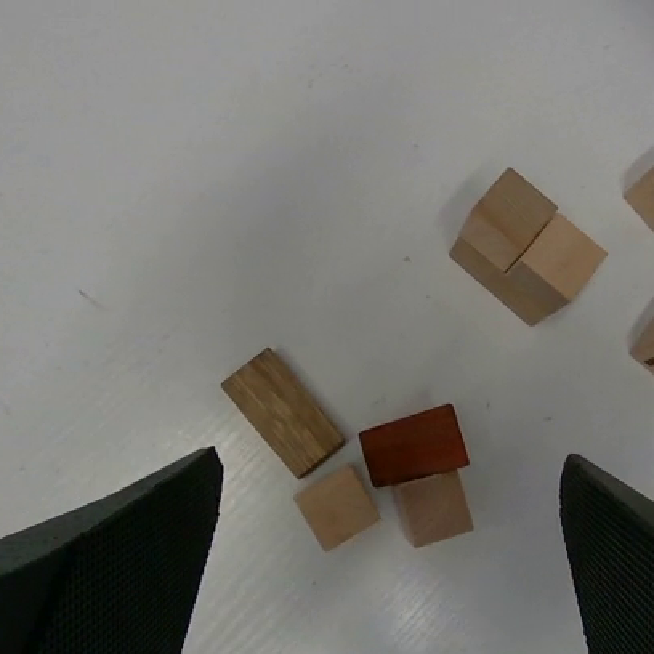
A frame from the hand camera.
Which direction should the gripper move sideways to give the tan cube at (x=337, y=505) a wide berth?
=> Right
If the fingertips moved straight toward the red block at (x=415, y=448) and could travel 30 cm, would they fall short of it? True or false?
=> False
